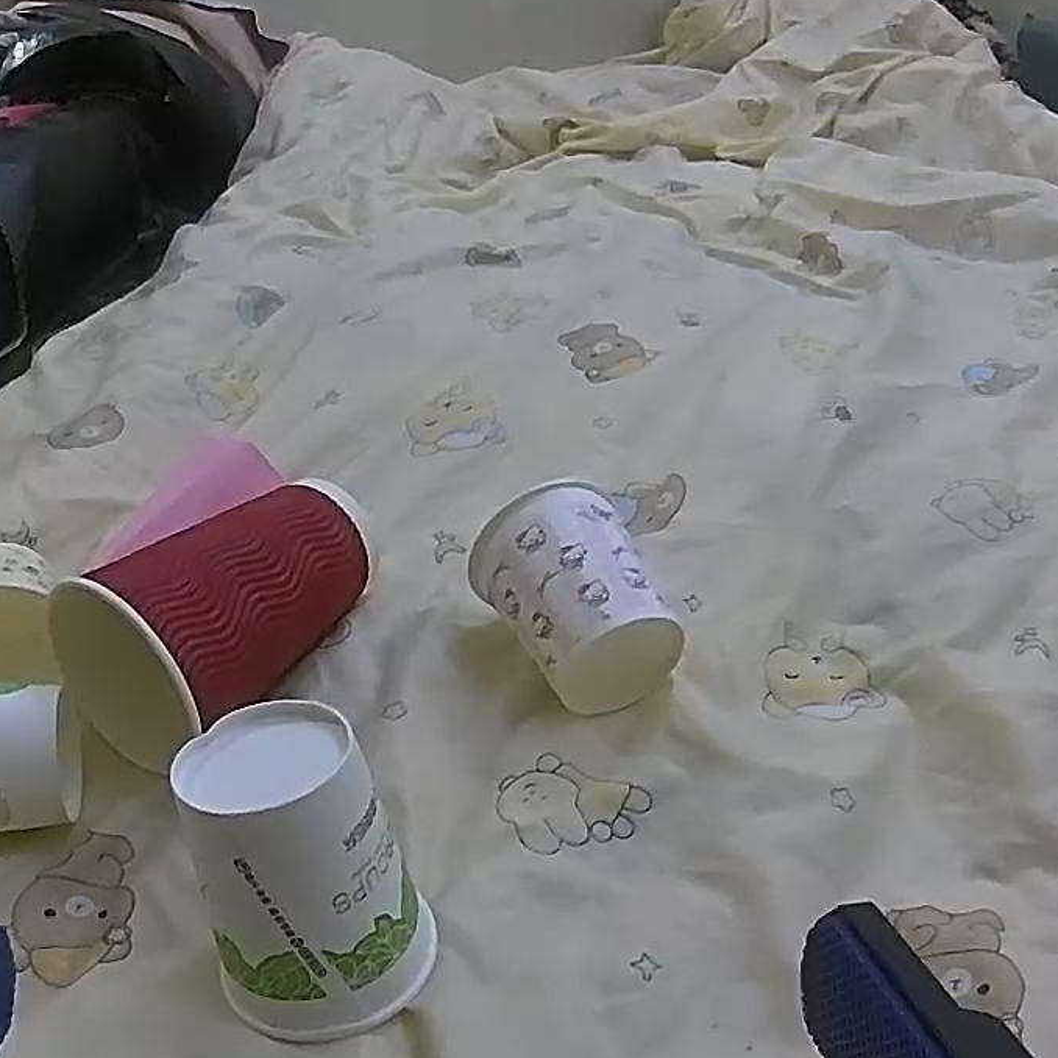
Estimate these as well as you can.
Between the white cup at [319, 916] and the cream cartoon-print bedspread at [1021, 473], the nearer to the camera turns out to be the white cup.
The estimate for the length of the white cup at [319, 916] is 0.100 m.
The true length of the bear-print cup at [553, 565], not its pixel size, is 0.090 m.
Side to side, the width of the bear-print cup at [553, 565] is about 0.055 m.
